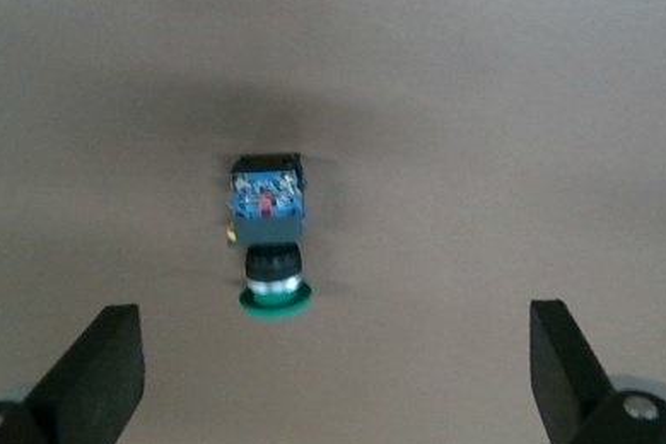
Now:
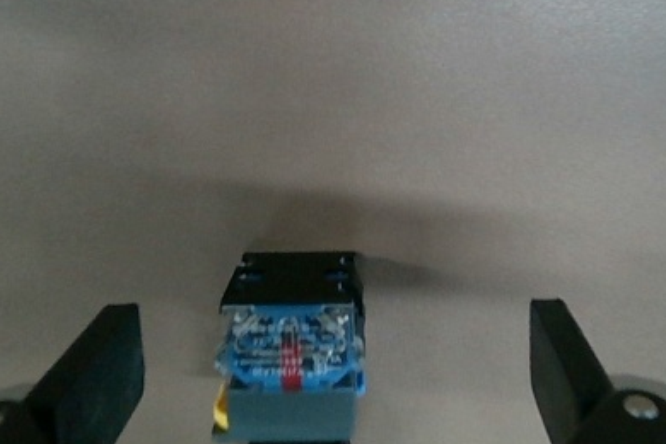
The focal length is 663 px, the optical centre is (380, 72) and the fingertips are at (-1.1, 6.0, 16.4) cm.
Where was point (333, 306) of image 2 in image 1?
[286, 173]
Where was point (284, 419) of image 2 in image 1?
[264, 232]
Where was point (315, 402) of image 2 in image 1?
[279, 223]
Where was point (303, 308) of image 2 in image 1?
[270, 174]
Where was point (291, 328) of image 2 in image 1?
[264, 184]
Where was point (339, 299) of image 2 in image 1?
[288, 165]
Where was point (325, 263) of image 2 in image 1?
[283, 157]
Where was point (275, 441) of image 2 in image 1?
[261, 244]
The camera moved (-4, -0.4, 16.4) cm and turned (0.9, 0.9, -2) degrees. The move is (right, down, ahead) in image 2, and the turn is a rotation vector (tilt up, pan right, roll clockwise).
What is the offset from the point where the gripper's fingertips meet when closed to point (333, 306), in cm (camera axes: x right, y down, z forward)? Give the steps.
In image 1: (286, 173)
Lens distortion: small
Without the rotation = (286, 173) rotated by (-0.9, -0.9, 2) degrees = (271, 180)
Disparity in y = 180 - 306 = -126 px
Pixels from centre = 180 - 72 = 108 px
Depth = (focal length * move down - pixels from centre * move ahead) / disparity = (663 * (-0.4) - 108 * 16.4) / (-126) = (-265.2 - 1771.2) / (-126) = -2036.4 / (-126) = 16.2 cm
Right of the camera = (x - centre x) * depth / focal length = (333 - 380) * 16.2 / 663 = -1.1 cm
Down from the camera = (y - centre y) * depth / focal length = (306 - 72) * 16.2 / 663 = 5.7 cm
Offset = (right, down, depth) - fingertips = (-1.1, 5.7, 16.2) - (-1.1, 6.0, 16.4) = (0.0, -0.3, -0.2) cm
Between the fingers? yes
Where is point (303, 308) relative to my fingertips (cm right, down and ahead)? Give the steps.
In image 1: (270, 174)
Lens distortion: small
Without the rotation = (270, 174) rotated by (-0.9, -0.9, 2) degrees = (255, 181)
Disparity in y = 181 - 308 = -127 px
Pixels from centre = 181 - 72 = 109 px
Depth = (focal length * move down - pixels from centre * move ahead) / disparity = (663 * (-0.4) - 109 * 16.4) / (-127) = (-265.2 - 1787.6) / (-127) = -2052.8 / (-127) = 16.2 cm
Right of the camera = (x - centre x) * depth / focal length = (303 - 380) * 16.2 / 663 = -1.9 cm
Down from the camera = (y - centre y) * depth / focal length = (308 - 72) * 16.2 / 663 = 5.8 cm
Offset = (right, down, depth) - fingertips = (-1.9, 5.8, 16.2) - (-1.1, 6.0, 16.4) = (-0.8, -0.2, -0.2) cm
Between the fingers? yes
